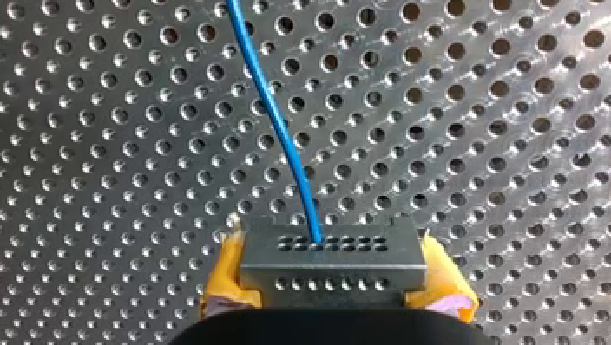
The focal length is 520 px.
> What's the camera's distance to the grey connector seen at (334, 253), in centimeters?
Around 11.8 centimeters.
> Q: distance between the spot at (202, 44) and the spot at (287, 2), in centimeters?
The distance is about 4.9 centimeters.
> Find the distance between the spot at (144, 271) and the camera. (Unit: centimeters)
It's roughly 34.2 centimeters from the lens.
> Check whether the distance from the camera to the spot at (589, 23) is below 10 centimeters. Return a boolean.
false
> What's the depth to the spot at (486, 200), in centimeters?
I'd say 27.6 centimeters.
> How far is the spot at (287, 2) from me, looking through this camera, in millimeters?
That's 250 millimeters.
